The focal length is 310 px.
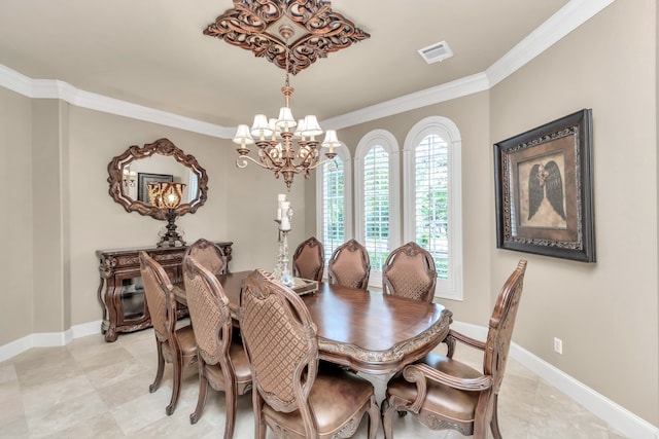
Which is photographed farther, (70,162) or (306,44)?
(70,162)

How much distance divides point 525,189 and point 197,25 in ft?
9.91

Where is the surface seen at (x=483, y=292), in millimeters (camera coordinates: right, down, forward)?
(1680, 798, 3395)

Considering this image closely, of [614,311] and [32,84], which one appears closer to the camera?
[614,311]

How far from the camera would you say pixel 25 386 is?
8.48ft

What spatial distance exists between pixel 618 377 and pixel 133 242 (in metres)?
4.99

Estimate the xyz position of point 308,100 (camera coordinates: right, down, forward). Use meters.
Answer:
(-0.27, -1.51, 3.92)

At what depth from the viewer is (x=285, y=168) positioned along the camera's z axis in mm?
2617

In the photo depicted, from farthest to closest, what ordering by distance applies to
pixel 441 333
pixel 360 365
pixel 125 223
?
pixel 125 223 > pixel 441 333 > pixel 360 365

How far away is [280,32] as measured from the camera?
236cm

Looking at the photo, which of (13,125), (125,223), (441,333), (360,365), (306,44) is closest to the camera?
(360,365)

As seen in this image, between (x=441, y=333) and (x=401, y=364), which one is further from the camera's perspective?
(x=441, y=333)

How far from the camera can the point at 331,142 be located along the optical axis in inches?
109

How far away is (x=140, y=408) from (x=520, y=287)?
264 centimetres

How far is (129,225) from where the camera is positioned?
4.09 m

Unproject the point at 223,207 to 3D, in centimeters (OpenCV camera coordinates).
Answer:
(-171, -20, 504)

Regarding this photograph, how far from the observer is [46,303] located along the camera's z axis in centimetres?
343

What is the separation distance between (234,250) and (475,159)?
12.2 ft

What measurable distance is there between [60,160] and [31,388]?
2.29 metres

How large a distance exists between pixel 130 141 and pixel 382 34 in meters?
3.46

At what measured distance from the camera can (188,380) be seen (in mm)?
2660

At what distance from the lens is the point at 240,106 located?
4074 mm

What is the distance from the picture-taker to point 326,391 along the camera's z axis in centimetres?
159
